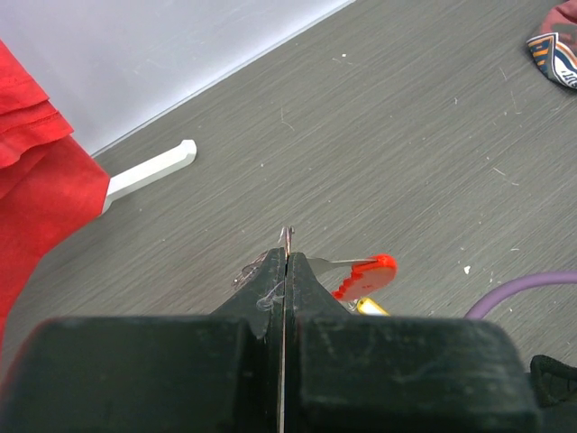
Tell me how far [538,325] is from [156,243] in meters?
0.499

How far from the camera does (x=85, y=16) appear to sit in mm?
483

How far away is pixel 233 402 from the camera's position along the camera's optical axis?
38 mm

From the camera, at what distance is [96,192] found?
0.396 metres

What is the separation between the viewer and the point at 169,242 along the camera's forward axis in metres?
0.516

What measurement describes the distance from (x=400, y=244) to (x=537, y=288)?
162mm

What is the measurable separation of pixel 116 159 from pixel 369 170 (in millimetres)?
424

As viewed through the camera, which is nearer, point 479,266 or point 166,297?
point 479,266

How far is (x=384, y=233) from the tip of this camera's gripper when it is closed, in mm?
344

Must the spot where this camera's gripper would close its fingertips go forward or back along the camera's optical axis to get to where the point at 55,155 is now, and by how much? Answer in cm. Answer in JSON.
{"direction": "forward", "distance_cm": 19.7}

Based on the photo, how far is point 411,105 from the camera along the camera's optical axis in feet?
1.812

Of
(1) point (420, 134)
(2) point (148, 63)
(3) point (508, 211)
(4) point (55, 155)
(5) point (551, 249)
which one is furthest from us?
(2) point (148, 63)

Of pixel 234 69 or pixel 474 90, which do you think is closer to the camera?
pixel 474 90

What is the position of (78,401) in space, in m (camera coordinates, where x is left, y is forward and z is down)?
(0.018, 0.030, 0.016)

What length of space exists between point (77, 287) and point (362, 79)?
0.552 metres

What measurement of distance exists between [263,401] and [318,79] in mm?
614

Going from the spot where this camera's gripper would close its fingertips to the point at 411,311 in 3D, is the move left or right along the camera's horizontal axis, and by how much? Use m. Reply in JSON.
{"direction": "right", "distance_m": 0.149}

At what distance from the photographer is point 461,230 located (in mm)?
454

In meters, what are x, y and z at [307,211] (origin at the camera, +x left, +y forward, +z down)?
(-0.027, 0.501, -0.009)

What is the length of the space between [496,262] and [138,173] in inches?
20.61

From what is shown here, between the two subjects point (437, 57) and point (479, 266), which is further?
point (437, 57)

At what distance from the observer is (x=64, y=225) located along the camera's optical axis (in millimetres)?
371

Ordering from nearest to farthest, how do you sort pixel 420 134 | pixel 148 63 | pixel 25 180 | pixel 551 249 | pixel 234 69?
pixel 25 180, pixel 551 249, pixel 420 134, pixel 148 63, pixel 234 69

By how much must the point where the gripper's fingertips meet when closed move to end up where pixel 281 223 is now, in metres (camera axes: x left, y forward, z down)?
(0.007, 0.350, -0.010)

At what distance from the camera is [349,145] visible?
539mm

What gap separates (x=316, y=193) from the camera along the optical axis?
511mm

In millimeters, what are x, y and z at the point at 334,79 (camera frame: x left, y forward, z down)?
(-79, 602, -236)
